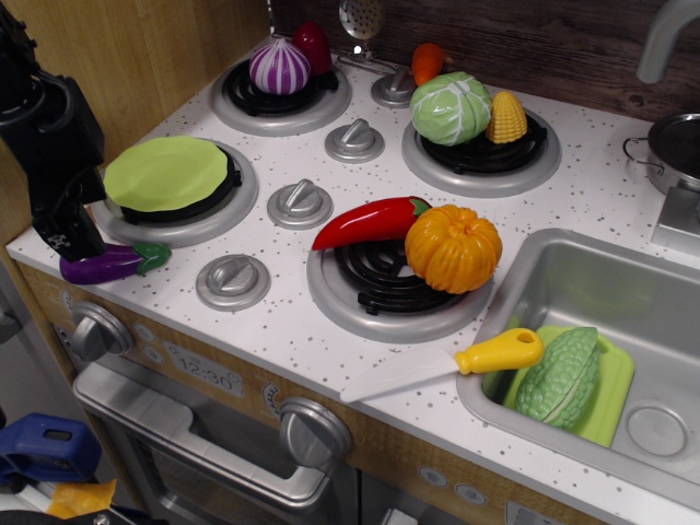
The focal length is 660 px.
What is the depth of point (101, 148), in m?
0.409
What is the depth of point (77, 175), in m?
0.401
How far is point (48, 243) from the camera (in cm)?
41.0
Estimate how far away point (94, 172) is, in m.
0.461
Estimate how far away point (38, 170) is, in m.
0.400
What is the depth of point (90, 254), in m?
0.437
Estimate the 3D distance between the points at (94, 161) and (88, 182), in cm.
6.8
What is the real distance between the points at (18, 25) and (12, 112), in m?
0.047
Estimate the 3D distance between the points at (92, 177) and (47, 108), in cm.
9.7
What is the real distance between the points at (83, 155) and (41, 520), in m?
0.219
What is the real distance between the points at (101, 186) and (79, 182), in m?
0.015
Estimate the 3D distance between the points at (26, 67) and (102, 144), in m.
0.062
